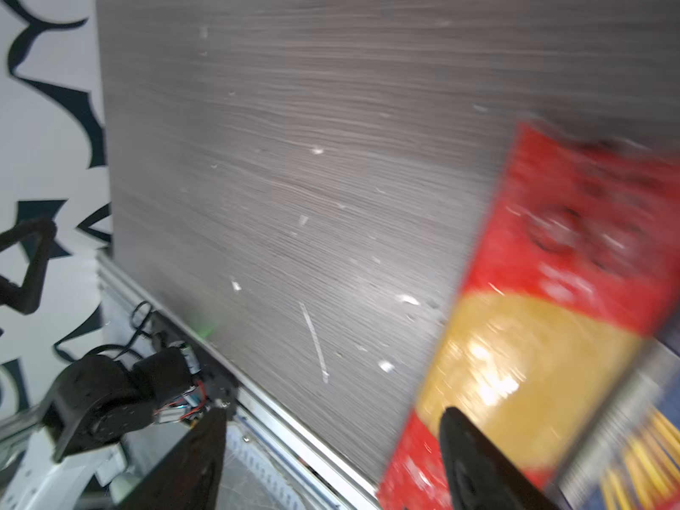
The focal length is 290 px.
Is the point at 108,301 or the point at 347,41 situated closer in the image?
the point at 347,41

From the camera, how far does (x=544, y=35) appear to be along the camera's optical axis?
152 mm

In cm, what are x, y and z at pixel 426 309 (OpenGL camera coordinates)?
(6.5, -3.8, -21.5)

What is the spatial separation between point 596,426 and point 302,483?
303 millimetres

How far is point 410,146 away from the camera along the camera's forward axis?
0.20 meters

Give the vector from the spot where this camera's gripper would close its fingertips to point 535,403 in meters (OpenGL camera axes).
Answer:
(0.106, -0.024, -0.060)

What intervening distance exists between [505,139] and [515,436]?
161 mm

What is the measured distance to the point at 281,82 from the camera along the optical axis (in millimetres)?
250

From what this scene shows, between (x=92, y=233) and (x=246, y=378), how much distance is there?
415 mm

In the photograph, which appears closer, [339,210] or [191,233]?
[339,210]

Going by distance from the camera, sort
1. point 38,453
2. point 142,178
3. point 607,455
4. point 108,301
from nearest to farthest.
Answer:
point 607,455 → point 38,453 → point 142,178 → point 108,301

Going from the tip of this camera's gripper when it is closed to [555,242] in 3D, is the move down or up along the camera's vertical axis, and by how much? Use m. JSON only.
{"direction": "up", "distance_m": 0.057}

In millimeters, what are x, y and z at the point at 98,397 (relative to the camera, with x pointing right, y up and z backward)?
(-248, -136, -292)

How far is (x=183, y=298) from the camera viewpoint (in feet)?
1.35

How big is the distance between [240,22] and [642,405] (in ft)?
1.23

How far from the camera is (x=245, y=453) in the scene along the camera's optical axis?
386mm

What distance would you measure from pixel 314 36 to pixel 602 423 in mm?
294

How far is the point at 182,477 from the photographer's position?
6.6cm

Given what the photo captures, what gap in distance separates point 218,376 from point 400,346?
0.27 m

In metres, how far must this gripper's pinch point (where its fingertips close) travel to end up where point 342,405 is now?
0.20

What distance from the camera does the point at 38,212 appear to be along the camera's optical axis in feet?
1.49

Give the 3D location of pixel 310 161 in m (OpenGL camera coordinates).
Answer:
(-0.026, 0.075, -0.249)

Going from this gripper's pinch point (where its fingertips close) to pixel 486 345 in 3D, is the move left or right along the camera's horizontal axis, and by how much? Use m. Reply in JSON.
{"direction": "right", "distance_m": 0.083}

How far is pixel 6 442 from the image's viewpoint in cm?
48.8

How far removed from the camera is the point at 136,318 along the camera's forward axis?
1.613 ft

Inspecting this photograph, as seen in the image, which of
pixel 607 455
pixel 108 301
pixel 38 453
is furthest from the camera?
pixel 108 301

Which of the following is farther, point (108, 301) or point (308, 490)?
point (108, 301)
